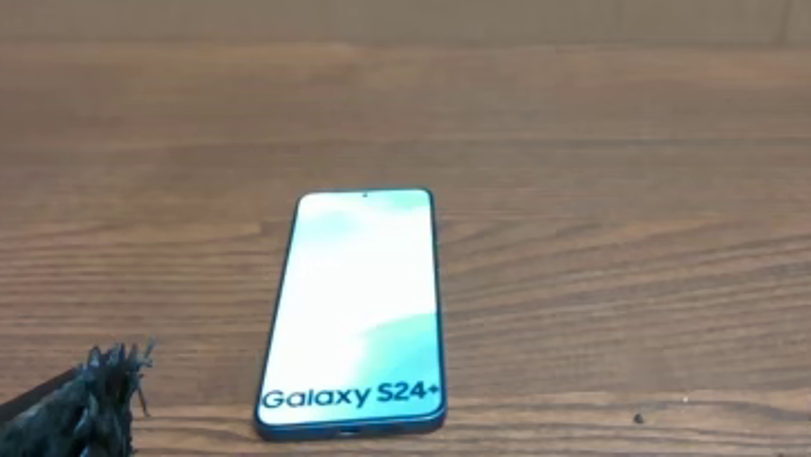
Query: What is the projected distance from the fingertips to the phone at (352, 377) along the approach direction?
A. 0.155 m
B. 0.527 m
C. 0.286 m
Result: A. 0.155 m
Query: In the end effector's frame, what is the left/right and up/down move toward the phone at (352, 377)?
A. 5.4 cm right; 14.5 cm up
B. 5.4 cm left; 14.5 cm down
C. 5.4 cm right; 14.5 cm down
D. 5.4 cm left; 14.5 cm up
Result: B. 5.4 cm left; 14.5 cm down
